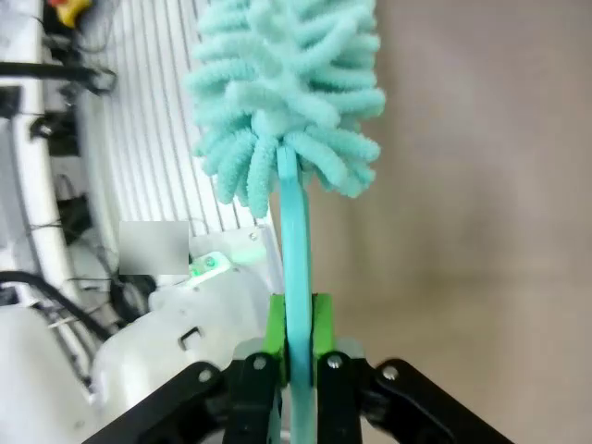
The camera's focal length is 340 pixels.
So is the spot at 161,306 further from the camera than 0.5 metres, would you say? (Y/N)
N
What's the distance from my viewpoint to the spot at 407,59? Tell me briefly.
Maybe 0.227 metres.
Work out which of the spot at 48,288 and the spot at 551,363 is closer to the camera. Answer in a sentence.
The spot at 551,363 sits closer.
